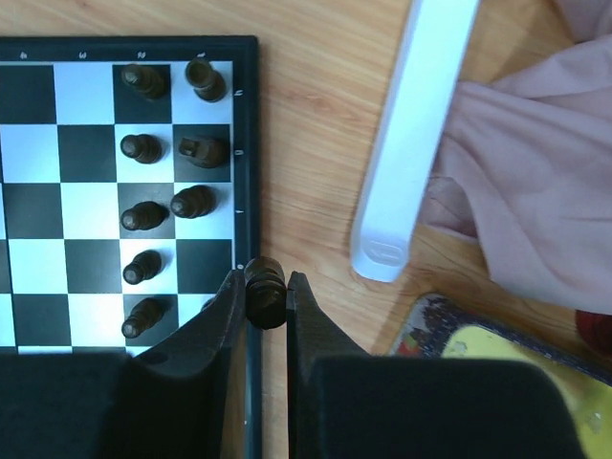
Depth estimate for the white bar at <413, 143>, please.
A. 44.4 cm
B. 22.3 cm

B

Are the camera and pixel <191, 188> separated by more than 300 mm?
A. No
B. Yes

A

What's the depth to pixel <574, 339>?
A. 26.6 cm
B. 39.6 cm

A

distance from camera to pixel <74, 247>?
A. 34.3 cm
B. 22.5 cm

B

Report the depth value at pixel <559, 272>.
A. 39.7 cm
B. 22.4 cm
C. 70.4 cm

B

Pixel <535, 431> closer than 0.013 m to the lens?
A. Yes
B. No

B

